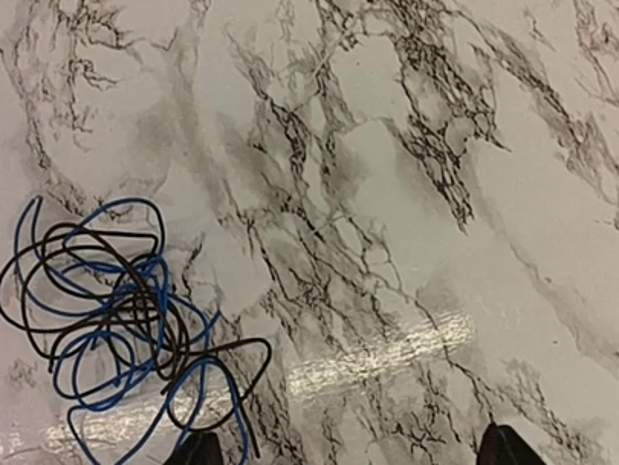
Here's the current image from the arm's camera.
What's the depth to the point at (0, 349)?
The point at (0, 349) sits about 0.231 m away.
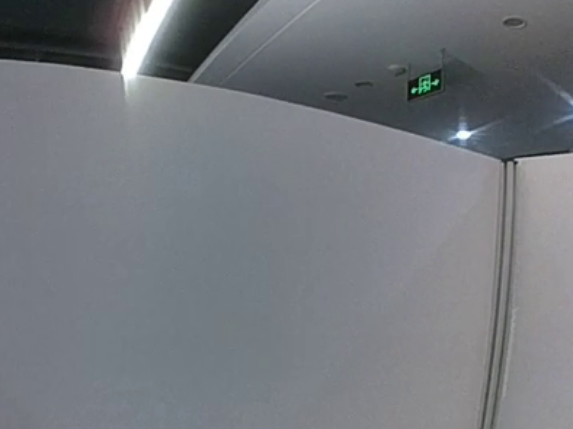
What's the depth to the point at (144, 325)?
The point at (144, 325) sits about 0.644 m away.
